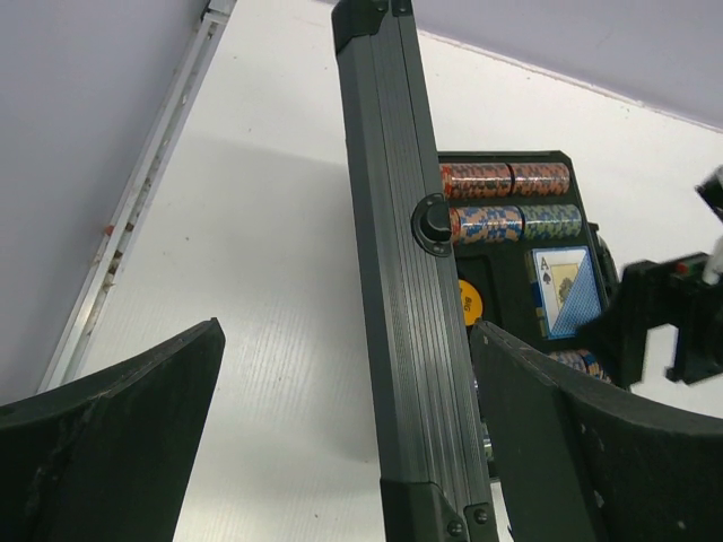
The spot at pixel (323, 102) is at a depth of 535 mm.
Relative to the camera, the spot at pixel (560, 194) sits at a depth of 487 mm.
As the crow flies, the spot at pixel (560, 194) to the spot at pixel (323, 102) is 297 mm.
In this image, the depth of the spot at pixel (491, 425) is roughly 126 mm.
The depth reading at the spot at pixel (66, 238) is 424 mm.
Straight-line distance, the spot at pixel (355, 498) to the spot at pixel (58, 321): 343 mm.
